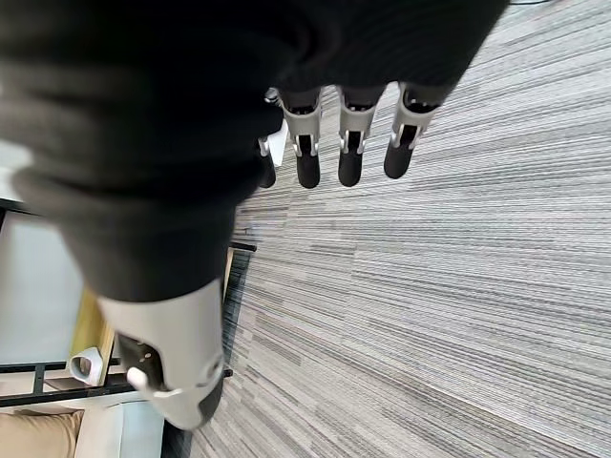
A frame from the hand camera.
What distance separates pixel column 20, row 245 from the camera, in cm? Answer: 97.7
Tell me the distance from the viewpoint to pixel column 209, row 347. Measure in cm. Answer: 7.5
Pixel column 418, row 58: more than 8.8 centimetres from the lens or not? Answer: No
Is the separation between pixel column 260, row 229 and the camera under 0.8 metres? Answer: No
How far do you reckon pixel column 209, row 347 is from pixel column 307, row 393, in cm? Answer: 87.4
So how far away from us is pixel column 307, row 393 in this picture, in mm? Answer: 849
